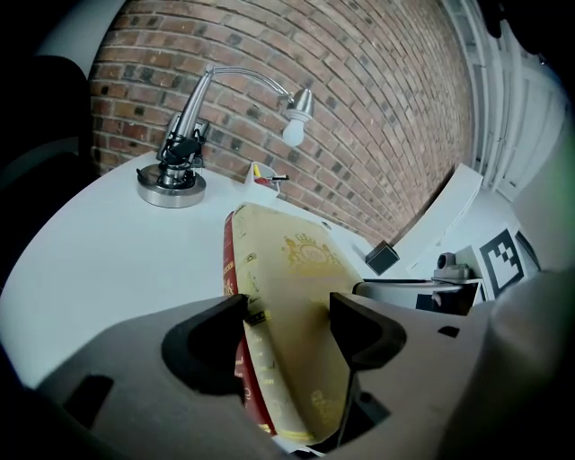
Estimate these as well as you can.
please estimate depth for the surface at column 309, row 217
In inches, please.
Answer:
21.8
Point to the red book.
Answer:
column 230, row 261
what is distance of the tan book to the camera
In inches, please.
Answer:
3.6
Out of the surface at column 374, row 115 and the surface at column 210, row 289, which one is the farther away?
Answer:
surface at column 374, row 115
